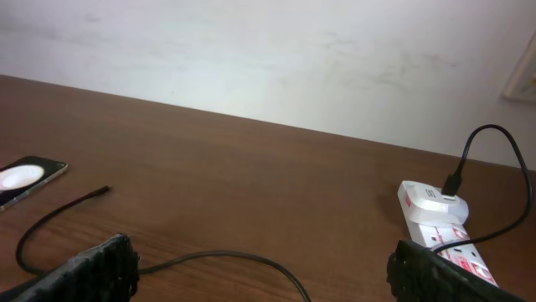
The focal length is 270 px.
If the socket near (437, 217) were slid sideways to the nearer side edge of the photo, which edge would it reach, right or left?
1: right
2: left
1
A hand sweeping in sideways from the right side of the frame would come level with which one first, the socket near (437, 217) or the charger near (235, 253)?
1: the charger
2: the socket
2
